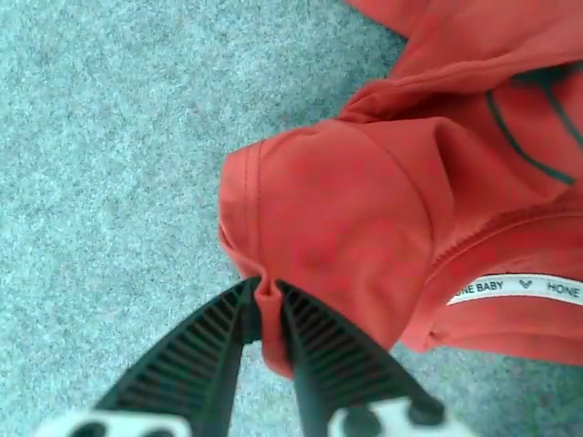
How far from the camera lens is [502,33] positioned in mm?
164

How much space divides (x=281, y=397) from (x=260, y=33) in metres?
0.197

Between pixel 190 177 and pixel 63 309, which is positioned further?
pixel 63 309

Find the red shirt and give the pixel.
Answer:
(345,199)

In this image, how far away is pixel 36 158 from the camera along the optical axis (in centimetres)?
25.0

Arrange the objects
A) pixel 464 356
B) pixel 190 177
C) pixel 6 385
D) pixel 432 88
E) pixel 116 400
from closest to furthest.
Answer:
pixel 116 400
pixel 432 88
pixel 464 356
pixel 190 177
pixel 6 385

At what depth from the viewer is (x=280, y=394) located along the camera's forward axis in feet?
0.759

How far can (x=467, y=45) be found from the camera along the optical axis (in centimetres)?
16.8

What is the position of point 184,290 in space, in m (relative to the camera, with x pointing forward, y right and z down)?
(0.238, -0.061, 0.041)

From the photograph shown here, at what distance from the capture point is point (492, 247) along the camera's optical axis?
0.578ft

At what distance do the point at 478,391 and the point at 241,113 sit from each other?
0.615 ft

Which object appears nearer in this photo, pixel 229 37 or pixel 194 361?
pixel 194 361

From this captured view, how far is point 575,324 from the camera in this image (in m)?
0.176

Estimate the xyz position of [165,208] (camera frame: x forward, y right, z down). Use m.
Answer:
(0.234, -0.071, -0.006)

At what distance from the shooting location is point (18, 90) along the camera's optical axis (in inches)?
9.73

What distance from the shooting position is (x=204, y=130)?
224 millimetres

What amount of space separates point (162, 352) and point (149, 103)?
17.2 centimetres

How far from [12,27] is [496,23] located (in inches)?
10.33
